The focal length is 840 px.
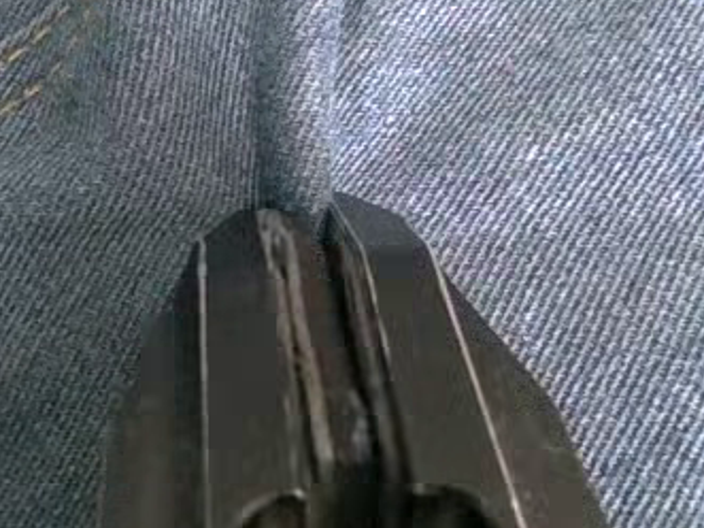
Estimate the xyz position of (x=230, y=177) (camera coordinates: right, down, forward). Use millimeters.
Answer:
(-14, -10, 91)

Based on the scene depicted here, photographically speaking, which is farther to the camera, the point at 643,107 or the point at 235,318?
the point at 643,107

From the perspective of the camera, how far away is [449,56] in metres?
0.10

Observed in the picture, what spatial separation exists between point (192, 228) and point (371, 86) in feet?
0.09

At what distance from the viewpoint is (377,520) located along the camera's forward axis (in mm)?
65

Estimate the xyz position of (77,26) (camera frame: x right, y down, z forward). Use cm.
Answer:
(-3.2, -2.8, 9.3)

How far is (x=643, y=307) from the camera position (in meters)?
0.10

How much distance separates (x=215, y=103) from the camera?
0.298ft

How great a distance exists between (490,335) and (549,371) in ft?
0.09

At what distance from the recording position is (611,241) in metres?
0.10

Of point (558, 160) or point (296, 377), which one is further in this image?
point (558, 160)

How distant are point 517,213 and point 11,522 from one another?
0.07 meters

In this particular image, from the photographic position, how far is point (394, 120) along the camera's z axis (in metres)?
0.10

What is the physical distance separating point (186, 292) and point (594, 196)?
2.05 inches

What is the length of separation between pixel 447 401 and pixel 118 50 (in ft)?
0.18

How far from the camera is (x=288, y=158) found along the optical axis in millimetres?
90

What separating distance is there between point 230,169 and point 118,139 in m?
0.01

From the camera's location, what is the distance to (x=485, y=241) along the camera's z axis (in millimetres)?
98

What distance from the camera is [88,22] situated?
0.09 metres

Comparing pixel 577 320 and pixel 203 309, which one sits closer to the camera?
pixel 203 309

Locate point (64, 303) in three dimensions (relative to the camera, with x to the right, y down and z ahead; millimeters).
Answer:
(-33, 4, 92)
